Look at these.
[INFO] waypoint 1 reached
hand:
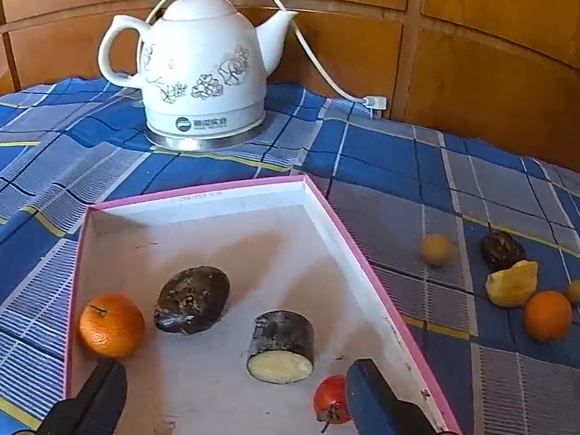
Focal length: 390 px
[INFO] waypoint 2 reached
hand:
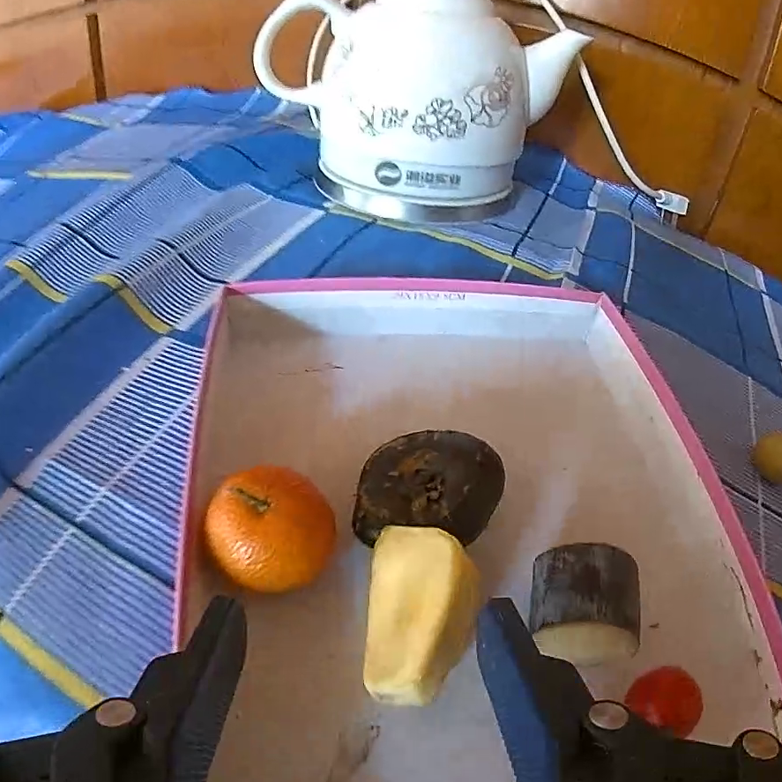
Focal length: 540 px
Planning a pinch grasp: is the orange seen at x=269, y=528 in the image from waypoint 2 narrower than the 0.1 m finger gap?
Yes.
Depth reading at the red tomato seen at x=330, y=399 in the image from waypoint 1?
0.182 m.
